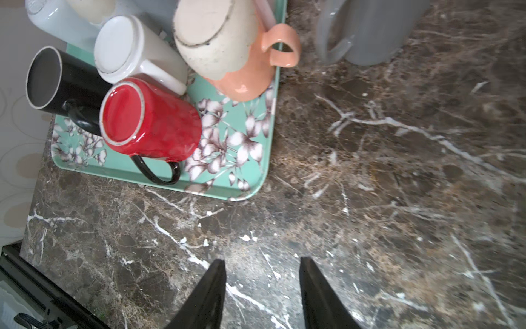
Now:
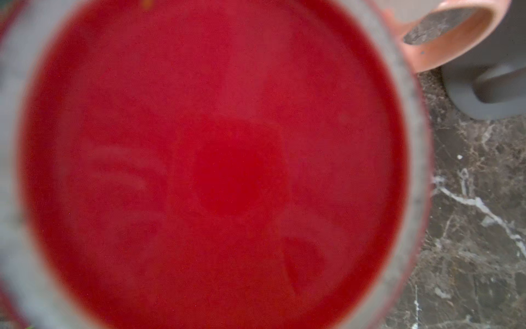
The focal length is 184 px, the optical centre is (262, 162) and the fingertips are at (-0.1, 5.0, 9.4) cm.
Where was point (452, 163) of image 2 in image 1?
[359, 101]
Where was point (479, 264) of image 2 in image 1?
[398, 163]
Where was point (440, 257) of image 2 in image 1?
[359, 163]
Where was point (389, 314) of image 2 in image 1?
[324, 202]
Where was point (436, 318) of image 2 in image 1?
[362, 204]
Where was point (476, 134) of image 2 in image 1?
[378, 74]
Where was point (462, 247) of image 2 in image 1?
[379, 154]
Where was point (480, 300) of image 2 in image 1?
[404, 189]
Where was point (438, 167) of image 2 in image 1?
[347, 107]
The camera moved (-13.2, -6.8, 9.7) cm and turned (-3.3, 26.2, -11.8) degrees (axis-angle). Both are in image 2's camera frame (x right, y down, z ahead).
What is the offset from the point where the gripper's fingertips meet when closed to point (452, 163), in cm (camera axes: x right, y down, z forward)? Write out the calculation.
Same point in image 1: (359, 101)
Lens distortion: small
With the camera's turn undone = (359, 101) rotated by (3.3, -26.2, 11.8) degrees = (278, 108)
Shift in x = 278 - 452 = -174 px
Pixels from centre = 278 - 262 = 16 px
Depth = (focal length · move right - pixels from centre · move ahead) / shift = (184 · (-13.2) - 16 · 9.7) / (-174) = (-2428.8 - 155.2) / (-174) = -2584 / (-174) = 14.9 cm
Right of the camera = (x - centre x) · depth / focal length = (452 - 262) · 14.9 / 184 = 15.4 cm
Down from the camera = (y - centre y) · depth / focal length = (163 - 162) · 14.9 / 184 = 0.1 cm
Offset = (right, down, depth) - fingertips = (15.4, 0.1, 14.9) - (-0.1, 5.0, 9.4) = (15.5, -4.9, 5.5) cm
If I closed now, would that point be between the fingertips? no
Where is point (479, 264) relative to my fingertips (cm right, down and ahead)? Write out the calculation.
Same point in image 1: (398, 163)
Lens distortion: small
With the camera's turn undone = (398, 163) rotated by (3.3, -26.2, 11.8) degrees = (294, 168)
Shift in x = 294 - 479 = -185 px
Pixels from centre = 294 - 262 = 32 px
Depth = (focal length · move right - pixels from centre · move ahead) / shift = (184 · (-13.2) - 32 · 9.7) / (-185) = (-2428.8 - 310.4) / (-185) = -2739.2 / (-185) = 14.8 cm
Right of the camera ≈ 17.5 cm
Down from the camera ≈ 7.7 cm
Offset = (right, down, depth) - fingertips = (17.5, 7.7, 14.8) - (-0.1, 5.0, 9.4) = (17.6, 2.7, 5.4) cm
If I closed now, would that point be between the fingertips? no
